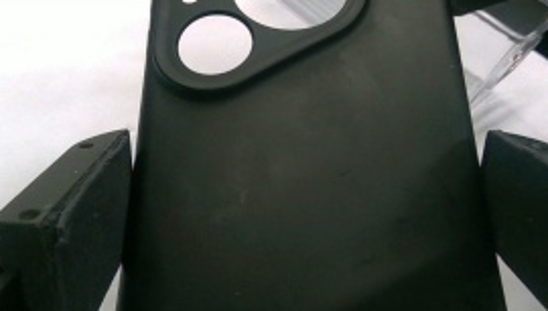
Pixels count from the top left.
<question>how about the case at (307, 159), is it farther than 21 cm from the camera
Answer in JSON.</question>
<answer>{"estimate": false}</answer>
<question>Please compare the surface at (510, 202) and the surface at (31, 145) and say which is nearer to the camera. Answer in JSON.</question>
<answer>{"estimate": "surface at (510, 202)"}</answer>
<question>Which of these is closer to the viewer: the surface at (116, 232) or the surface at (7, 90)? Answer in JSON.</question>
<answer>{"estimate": "surface at (116, 232)"}</answer>
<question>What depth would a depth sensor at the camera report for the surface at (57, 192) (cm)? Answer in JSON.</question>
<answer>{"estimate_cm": 6.9}</answer>
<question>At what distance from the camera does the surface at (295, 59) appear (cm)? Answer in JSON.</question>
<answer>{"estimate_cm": 9.6}</answer>
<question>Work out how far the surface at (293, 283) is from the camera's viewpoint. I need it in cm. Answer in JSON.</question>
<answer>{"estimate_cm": 8.3}</answer>
